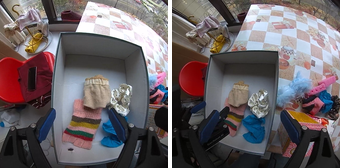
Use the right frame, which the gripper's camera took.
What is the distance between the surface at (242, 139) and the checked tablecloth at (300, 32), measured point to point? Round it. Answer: Around 49cm.
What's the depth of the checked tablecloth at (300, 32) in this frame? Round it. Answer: Around 26cm.
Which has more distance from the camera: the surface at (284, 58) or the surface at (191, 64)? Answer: The surface at (191, 64).
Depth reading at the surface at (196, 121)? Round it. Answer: Around 71cm.
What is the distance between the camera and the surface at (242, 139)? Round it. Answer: Around 23cm.
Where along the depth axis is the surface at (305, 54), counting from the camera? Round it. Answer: Around 25cm.
